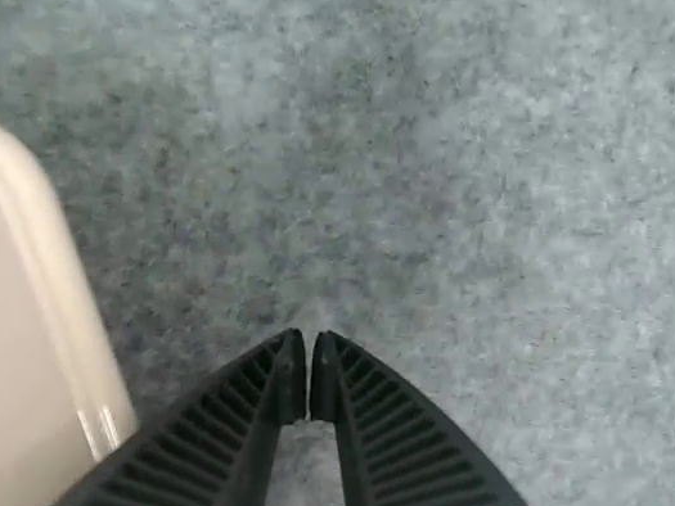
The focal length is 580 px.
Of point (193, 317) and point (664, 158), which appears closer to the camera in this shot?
point (193, 317)

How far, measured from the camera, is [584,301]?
17.1 cm

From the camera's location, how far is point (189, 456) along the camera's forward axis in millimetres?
94

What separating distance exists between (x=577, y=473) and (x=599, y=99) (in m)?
0.11

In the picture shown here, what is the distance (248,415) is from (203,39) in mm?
95

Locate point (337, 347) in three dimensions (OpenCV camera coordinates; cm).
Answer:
(0.0, 2.1, 12.6)

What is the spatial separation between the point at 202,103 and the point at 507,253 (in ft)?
0.30

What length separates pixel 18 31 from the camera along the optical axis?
137 mm

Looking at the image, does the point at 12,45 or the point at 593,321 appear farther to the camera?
the point at 593,321

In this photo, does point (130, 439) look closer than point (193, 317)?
Yes

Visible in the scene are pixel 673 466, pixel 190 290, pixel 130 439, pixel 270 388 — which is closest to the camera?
pixel 130 439

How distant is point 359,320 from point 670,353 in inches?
3.90

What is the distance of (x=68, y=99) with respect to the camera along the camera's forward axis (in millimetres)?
140

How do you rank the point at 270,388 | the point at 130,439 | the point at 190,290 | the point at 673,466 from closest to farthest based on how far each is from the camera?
the point at 130,439 < the point at 270,388 < the point at 190,290 < the point at 673,466

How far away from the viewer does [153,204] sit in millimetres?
144

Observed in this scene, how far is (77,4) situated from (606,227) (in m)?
0.15

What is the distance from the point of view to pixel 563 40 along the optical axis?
171 millimetres

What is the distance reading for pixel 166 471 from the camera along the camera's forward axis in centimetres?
9.0

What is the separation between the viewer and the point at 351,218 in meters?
0.15

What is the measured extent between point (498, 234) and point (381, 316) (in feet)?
0.14

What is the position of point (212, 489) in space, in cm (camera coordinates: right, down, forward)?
(-1.9, 3.6, 8.8)

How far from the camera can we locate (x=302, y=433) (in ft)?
0.50

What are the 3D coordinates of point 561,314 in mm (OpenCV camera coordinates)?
(65, 18, 170)
